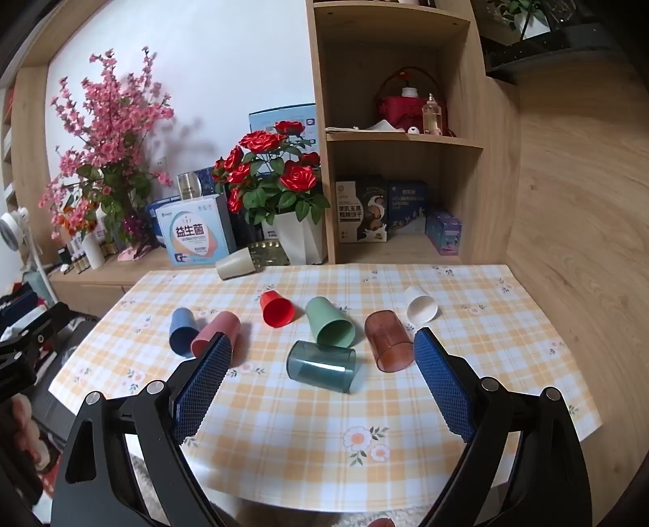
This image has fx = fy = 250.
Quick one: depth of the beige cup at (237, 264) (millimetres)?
674 millimetres
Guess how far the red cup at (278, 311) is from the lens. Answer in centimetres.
51.8 centimetres
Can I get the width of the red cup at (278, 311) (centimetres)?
6.4 centimetres
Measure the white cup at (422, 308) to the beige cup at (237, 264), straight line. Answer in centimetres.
48.8 centimetres
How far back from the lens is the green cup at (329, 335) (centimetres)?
46.2 centimetres
